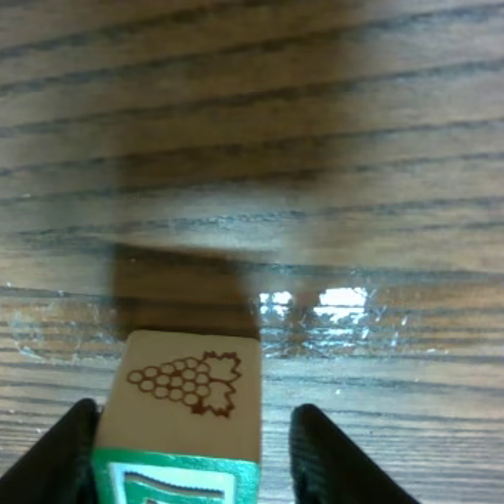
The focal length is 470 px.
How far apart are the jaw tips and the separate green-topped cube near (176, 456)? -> roughly 0.018 m
